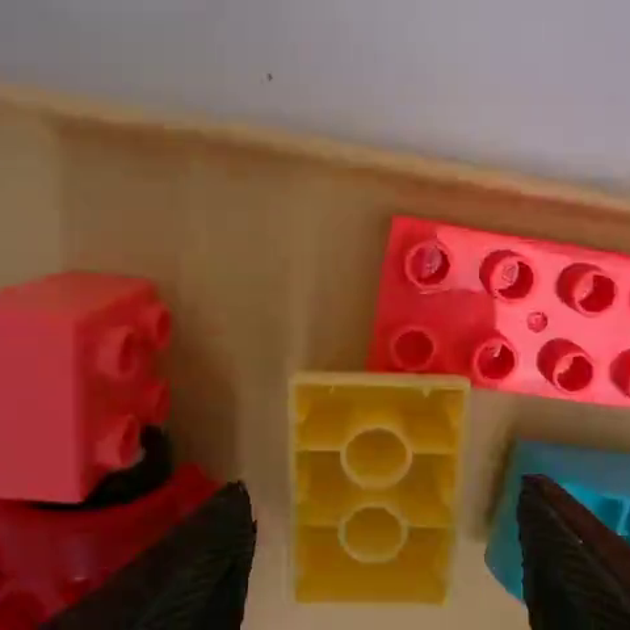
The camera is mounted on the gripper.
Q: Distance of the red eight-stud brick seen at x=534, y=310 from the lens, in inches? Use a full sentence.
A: The camera is separated from the red eight-stud brick seen at x=534, y=310 by 4.0 in.
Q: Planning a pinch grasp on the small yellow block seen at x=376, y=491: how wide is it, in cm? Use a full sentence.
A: For the small yellow block seen at x=376, y=491, the width is 3.1 cm.
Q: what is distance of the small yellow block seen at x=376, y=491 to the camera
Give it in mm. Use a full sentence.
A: From the lens, the small yellow block seen at x=376, y=491 is about 98 mm away.
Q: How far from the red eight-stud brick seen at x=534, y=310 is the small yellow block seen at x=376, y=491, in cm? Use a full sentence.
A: The straight-line distance between the small yellow block seen at x=376, y=491 and the red eight-stud brick seen at x=534, y=310 is 4.7 cm.
